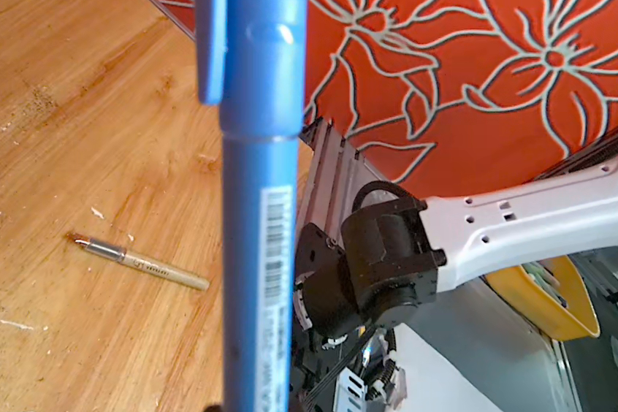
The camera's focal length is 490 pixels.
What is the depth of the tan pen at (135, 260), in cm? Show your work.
Actual size ≈ 12.4 cm
Endpoints: (67, 236), (208, 287)
Size in pixels = sqrt((208 - 67)^2 + (287 - 236)^2) = 150 px
Depth = focal length * actual size / size in pixels = 490 * 12.4 / 150 = 40.5 cm
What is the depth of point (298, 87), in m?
0.07
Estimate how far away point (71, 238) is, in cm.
37.6
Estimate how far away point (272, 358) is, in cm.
7.9
